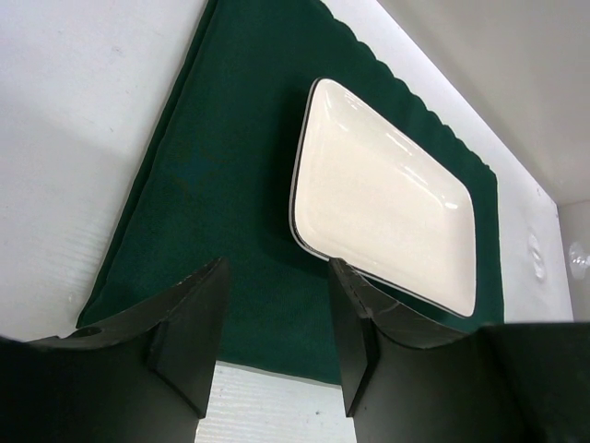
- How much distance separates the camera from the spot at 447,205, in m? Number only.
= 0.399
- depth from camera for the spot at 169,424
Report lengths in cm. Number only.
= 8.1
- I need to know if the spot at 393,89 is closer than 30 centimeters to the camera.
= No.
